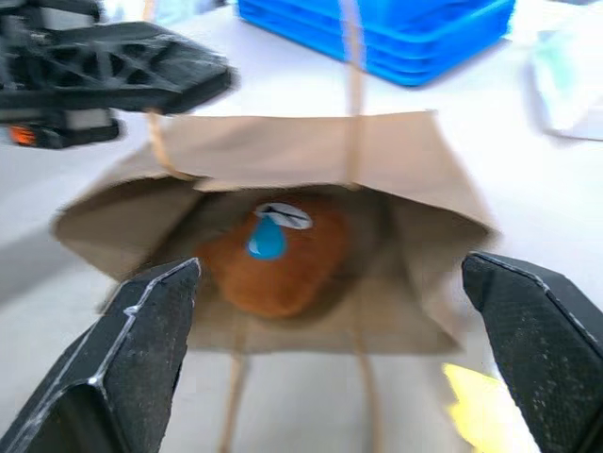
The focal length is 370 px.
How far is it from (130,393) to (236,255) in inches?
5.82

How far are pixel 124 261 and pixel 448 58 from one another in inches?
15.75

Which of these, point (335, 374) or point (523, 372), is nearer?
point (523, 372)

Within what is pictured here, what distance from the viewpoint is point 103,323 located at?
0.065 m

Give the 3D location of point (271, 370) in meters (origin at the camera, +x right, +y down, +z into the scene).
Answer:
(-0.014, 0.078, 0.204)

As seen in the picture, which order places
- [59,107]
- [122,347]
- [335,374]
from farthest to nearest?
[335,374] → [59,107] → [122,347]

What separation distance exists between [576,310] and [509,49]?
0.509 metres

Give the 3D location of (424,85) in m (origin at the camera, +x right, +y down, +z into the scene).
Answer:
(0.140, -0.157, 0.408)

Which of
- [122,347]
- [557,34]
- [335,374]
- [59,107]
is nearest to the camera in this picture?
[122,347]

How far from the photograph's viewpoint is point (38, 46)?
13.1cm

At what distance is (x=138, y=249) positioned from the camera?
0.666ft

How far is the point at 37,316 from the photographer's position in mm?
238

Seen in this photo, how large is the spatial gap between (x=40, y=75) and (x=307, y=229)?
13.9cm

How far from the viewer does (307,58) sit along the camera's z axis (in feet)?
1.562

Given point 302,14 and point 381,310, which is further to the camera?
point 302,14

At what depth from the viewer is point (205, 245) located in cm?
22.8

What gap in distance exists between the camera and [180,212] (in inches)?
8.56

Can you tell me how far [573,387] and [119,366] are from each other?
0.247 feet

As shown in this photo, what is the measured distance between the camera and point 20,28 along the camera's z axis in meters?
0.132

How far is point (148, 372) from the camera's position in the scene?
6.8cm

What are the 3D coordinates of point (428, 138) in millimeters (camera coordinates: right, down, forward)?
(86, -58, 242)

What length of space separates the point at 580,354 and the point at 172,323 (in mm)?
76

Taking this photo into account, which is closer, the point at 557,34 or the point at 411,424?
the point at 411,424
